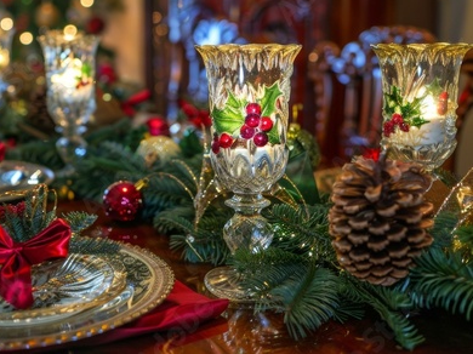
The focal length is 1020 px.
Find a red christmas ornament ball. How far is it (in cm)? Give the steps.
Position in the image: (121, 201)
Opposite edges: (121, 181), (123, 221)
Size in the image = √((123 - 121)² + (221 - 181)²) = 40 px
Actual size ≈ 5.4 cm
Distance from the camera = focal length · actual size / size in the image = 1020 · 5.4 / 40 = 137.7 cm
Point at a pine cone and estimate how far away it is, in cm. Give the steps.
Position in the image: (380, 218)
Opposite edges: (375, 284), (383, 155)
Size in the image = √((383 - 375)² + (284 - 155)²) = 129 px
Actual size ≈ 12.8 cm
Distance from the camera = focal length · actual size / size in the image = 1020 · 12.8 / 129 = 101.2 cm
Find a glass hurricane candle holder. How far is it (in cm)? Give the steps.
Position in the image: (246, 143)
Opposite edges: (237, 301), (251, 46)
Size in the image = √((251 - 237)² + (301 - 46)²) = 255 px
Actual size ≈ 28.5 cm
Distance from the camera = focal length · actual size / size in the image = 1020 · 28.5 / 255 = 114.0 cm
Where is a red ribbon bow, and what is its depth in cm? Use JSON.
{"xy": [16, 255], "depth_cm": 104.9}
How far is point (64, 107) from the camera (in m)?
1.700
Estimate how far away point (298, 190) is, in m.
1.304
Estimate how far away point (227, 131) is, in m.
1.141
